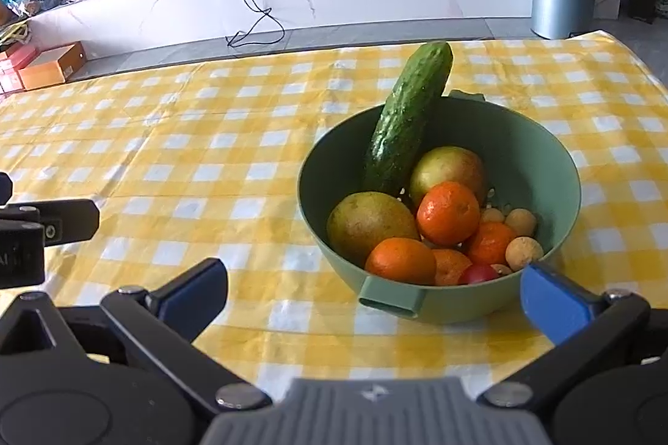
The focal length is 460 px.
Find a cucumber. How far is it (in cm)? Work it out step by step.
Pixel: (408, 116)
Opposite edges: (382, 107), (428, 125)
Apparent size = sqrt((428 - 382)^2 + (125 - 107)^2) = 49 px
True size ≈ 3.8 cm
Distance from the camera = focal length * true size / apparent size = 460 * 3.8 / 49 = 35.7 cm
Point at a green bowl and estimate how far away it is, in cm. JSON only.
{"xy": [560, 165], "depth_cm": 31.8}
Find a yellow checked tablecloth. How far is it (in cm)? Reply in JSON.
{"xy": [200, 159], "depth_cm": 47.7}
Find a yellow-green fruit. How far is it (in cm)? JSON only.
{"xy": [371, 218], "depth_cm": 30.4}
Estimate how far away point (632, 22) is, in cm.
171.8
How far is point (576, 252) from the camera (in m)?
0.332
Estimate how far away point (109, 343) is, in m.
0.071
